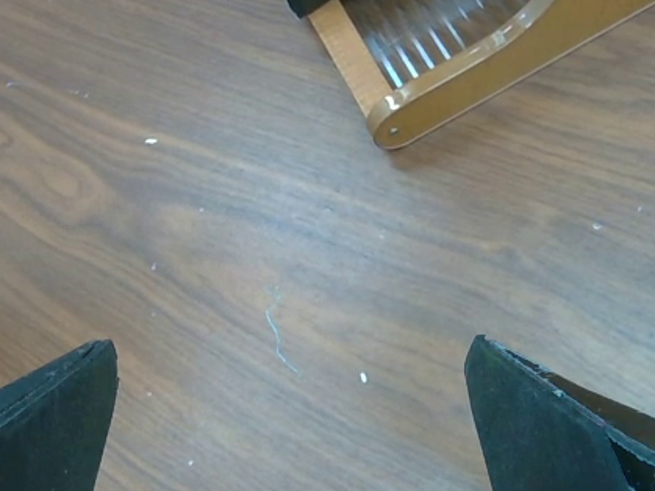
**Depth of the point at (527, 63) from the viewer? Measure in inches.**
13.0 inches

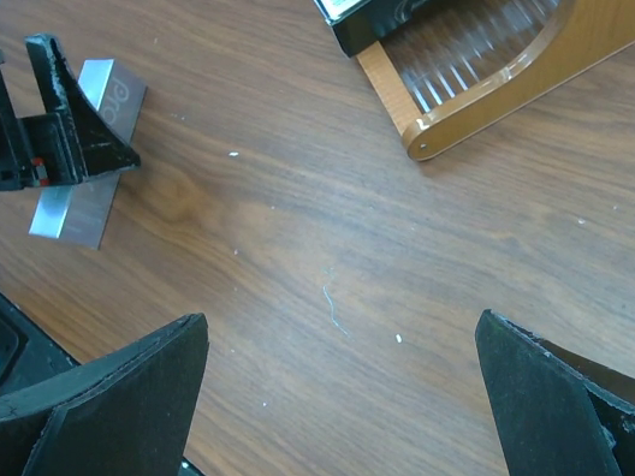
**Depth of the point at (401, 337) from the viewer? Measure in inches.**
12.4 inches

